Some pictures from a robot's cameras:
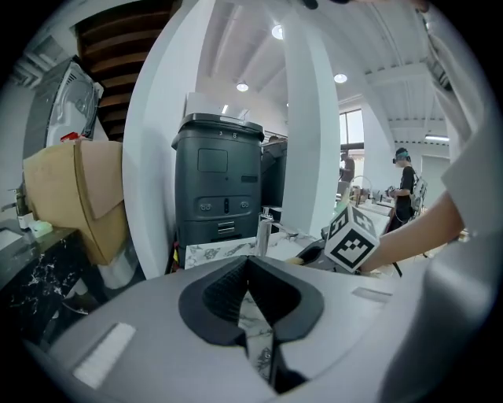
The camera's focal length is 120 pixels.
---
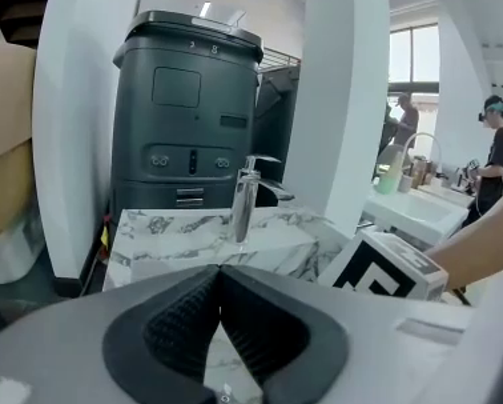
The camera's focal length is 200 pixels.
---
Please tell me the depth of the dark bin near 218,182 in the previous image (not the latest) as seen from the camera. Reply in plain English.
62.8 cm or so.

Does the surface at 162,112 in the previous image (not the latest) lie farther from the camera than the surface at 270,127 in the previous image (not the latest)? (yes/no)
No.

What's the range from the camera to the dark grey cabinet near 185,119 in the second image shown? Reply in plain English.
Roughly 60.0 cm.

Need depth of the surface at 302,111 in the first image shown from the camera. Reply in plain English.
About 51.6 cm from the camera.

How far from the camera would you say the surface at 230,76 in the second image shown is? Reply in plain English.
Maybe 62.3 cm.

